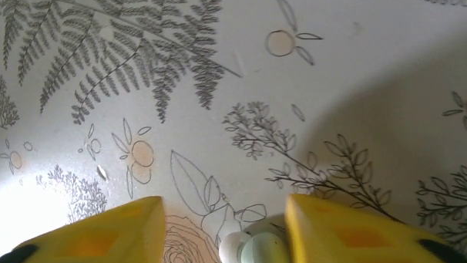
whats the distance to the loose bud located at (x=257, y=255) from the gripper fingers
It's 1.8 cm.
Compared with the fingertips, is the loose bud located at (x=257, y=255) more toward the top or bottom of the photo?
The loose bud located at (x=257, y=255) is closer to the bottom edge than the fingertips.
